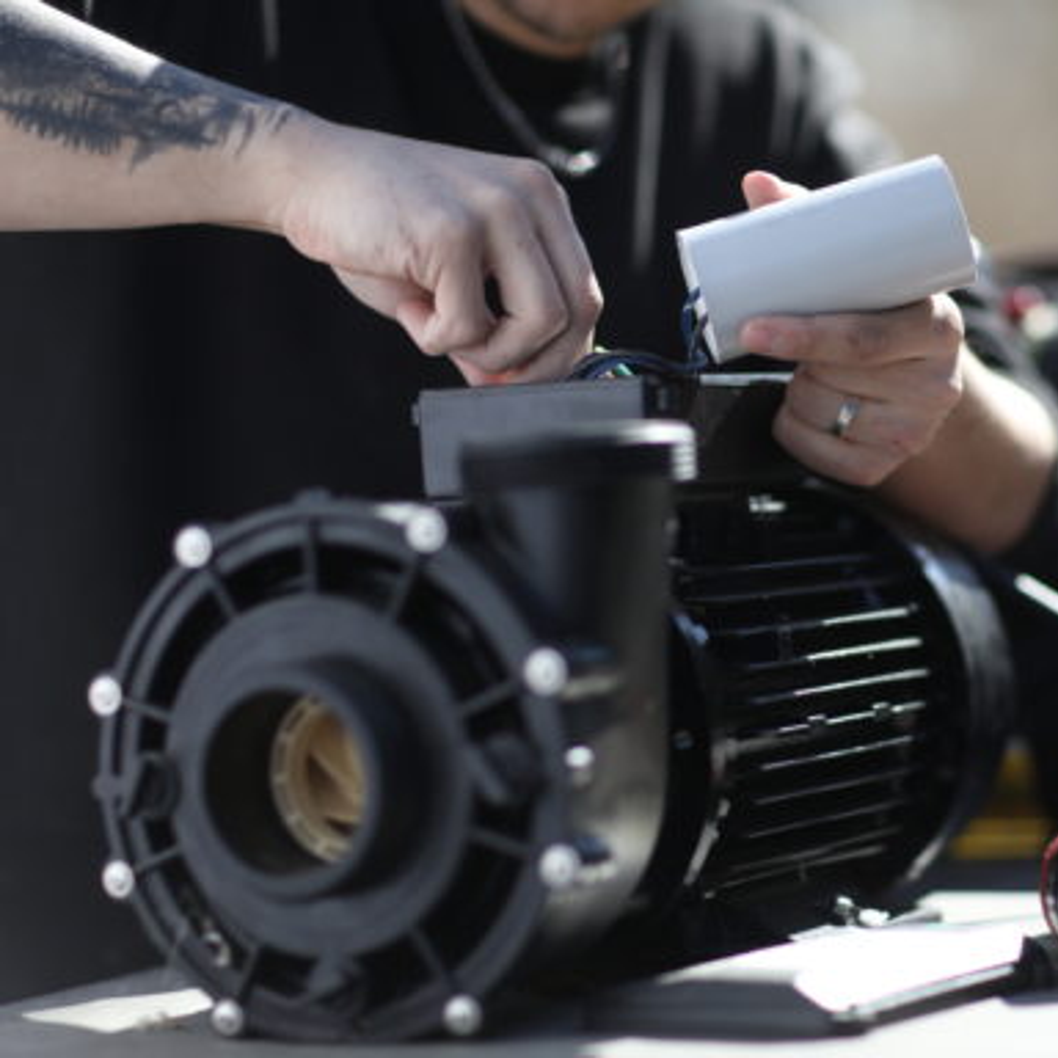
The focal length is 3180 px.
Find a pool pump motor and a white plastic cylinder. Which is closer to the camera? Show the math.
Pool pump motor: pixel (535, 717), depth ≈ 111.1 cm
White plastic cylinder: pixel (830, 252), depth ≈ 128.8 cm
Comparison: 111.1 < 128.8
Closer: pool pump motor
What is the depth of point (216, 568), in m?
1.168
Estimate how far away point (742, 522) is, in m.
1.359
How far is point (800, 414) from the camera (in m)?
1.396
